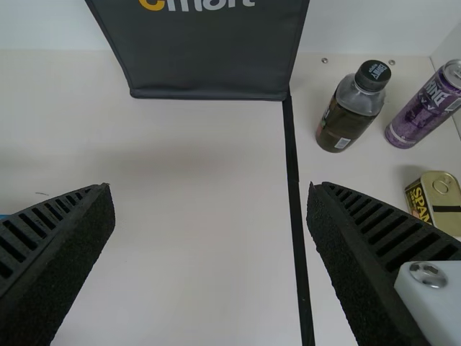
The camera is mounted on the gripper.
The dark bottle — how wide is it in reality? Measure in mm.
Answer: 65
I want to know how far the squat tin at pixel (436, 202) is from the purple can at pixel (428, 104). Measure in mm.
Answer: 144
